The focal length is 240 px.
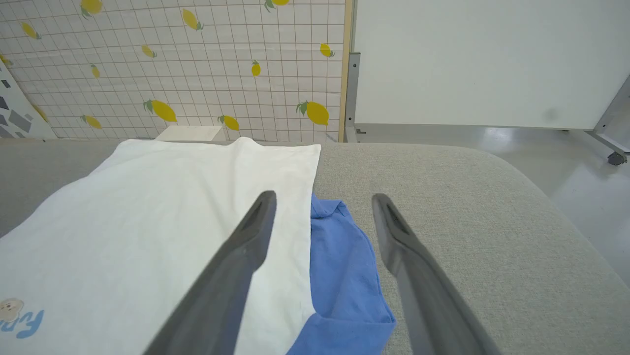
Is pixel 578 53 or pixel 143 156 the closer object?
pixel 143 156

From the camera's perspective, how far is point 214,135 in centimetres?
90.7

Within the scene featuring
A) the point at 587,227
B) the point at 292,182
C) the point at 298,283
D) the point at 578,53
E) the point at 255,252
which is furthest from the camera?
the point at 578,53

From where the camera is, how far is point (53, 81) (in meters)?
0.88

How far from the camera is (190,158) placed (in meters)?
0.38

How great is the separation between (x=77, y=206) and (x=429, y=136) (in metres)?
1.21

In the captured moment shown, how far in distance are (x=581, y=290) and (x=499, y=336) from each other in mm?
116

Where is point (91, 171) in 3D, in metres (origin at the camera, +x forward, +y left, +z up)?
(0.359, 0.342, 0.008)

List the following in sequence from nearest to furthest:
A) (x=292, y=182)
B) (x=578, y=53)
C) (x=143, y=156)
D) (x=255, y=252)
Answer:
(x=255, y=252) < (x=292, y=182) < (x=143, y=156) < (x=578, y=53)

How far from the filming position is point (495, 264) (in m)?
0.24

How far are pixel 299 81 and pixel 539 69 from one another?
0.94 meters

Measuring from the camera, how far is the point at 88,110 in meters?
0.95

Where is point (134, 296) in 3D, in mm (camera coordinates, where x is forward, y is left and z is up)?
(209, 159, -105)

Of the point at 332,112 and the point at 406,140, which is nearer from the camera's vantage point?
the point at 332,112

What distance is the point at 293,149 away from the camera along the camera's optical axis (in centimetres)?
40.9

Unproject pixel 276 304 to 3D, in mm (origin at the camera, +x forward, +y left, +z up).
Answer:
(197, 31, -104)

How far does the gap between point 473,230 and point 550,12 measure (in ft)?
3.38

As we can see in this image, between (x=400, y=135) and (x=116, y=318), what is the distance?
1.15m

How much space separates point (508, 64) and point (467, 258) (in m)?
1.02

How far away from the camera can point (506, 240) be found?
10.52 inches

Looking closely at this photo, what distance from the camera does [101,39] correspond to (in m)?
0.78

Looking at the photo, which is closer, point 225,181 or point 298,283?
point 298,283

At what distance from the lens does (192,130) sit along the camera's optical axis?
944 mm
